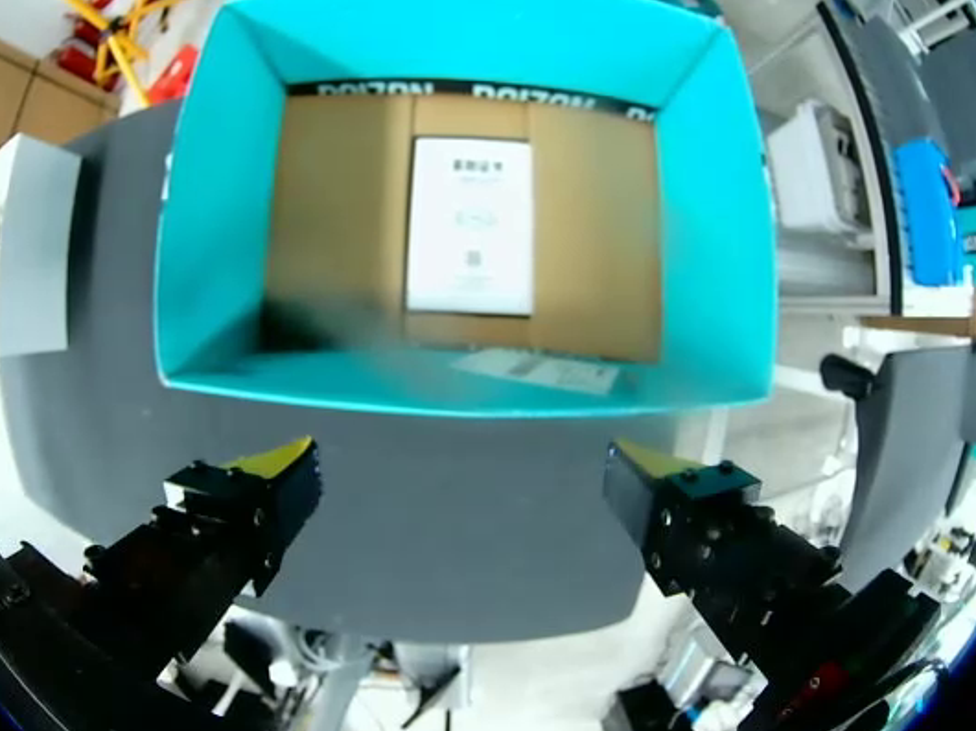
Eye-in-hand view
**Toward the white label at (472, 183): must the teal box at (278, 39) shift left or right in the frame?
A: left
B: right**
B

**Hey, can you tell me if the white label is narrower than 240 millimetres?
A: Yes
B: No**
A

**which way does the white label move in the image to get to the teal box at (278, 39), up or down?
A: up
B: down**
A

